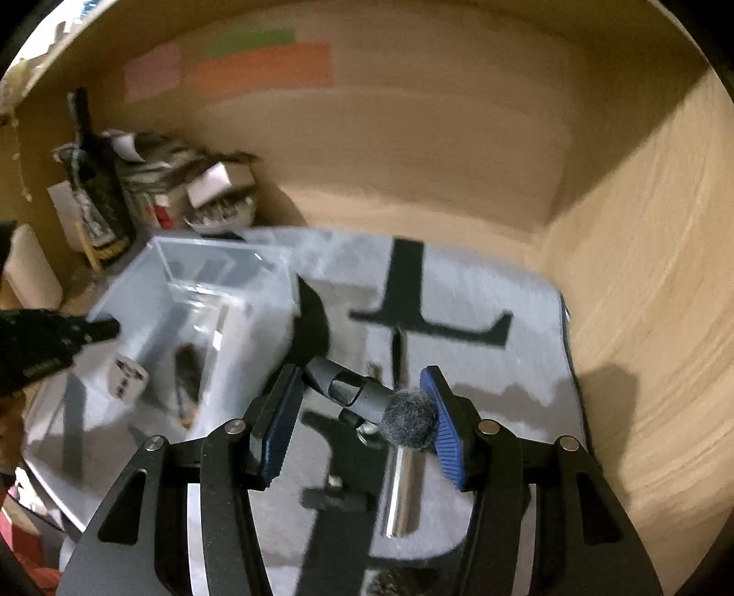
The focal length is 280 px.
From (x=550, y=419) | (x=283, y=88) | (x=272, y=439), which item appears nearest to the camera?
(x=272, y=439)

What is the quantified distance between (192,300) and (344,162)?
0.843ft

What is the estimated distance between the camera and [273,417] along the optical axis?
80 millimetres

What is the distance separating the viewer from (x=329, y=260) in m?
0.331

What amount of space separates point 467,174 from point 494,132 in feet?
0.232

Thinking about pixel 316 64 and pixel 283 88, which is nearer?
pixel 316 64

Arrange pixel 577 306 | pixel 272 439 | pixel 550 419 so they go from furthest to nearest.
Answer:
pixel 577 306
pixel 550 419
pixel 272 439

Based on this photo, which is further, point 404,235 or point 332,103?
point 404,235

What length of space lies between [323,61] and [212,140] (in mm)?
206

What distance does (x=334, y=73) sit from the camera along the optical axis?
0.258 metres

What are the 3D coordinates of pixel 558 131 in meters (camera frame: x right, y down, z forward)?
(0.251, -0.216, 0.240)

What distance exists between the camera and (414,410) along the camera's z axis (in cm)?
9.4

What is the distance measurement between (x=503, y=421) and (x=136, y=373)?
0.313 meters

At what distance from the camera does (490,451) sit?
64mm

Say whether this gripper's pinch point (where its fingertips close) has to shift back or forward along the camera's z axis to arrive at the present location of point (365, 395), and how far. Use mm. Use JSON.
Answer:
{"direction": "back", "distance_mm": 25}

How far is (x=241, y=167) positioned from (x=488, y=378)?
399 mm

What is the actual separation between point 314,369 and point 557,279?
0.327 m

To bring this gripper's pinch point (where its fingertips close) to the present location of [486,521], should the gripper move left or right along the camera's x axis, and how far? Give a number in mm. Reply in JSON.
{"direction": "right", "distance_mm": 26}

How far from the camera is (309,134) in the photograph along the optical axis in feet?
1.052

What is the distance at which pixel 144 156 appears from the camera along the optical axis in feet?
0.890

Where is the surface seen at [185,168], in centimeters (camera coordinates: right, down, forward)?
(-24.3, -18.9, 30.7)

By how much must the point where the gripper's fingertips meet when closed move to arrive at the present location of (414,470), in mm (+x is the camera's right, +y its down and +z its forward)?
(39, 84, 46)

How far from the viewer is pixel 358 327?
0.268 meters

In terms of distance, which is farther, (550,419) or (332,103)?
(332,103)

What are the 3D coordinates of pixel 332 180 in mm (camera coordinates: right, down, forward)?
(-36, -169, 364)

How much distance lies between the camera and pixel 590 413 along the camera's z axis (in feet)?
0.602

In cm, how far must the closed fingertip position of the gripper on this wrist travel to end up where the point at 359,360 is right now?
11.4
